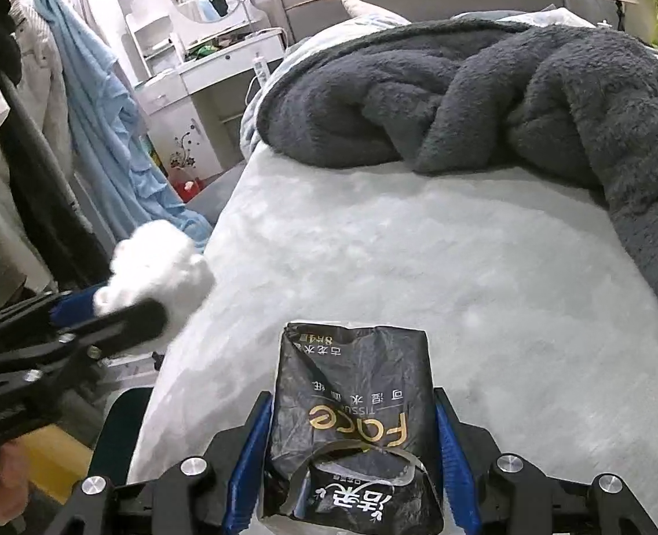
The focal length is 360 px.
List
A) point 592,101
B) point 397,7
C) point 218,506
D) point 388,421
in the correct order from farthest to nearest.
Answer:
point 397,7
point 592,101
point 388,421
point 218,506

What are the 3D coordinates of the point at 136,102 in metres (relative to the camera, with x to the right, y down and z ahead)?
(-0.684, -0.600, 1.034)

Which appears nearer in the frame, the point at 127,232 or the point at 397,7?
the point at 127,232

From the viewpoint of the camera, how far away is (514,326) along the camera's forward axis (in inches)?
8.07

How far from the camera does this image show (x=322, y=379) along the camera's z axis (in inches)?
4.44

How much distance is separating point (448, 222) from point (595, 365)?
182 millimetres

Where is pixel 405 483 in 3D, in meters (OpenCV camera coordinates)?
(0.020, 0.058, 0.082)

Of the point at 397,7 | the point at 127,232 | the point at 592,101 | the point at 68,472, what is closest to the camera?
the point at 592,101

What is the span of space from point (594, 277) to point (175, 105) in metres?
1.77

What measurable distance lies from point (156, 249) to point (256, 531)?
0.512 feet

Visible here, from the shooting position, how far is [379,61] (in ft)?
1.22

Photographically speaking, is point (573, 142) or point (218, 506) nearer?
point (218, 506)

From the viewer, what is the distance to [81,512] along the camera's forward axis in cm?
4.8

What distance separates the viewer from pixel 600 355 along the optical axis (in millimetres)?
166

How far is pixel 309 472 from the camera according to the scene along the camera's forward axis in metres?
0.09

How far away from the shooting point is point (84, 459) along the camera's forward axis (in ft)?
2.18

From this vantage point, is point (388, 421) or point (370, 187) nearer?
point (388, 421)

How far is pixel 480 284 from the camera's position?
24.1 cm

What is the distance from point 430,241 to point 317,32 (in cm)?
153.9

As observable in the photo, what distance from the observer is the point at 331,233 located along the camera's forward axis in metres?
0.34

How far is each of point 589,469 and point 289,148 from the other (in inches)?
19.93

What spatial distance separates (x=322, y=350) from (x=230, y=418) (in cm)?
13.2

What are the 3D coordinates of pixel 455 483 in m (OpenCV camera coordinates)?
(0.031, 0.053, 0.072)
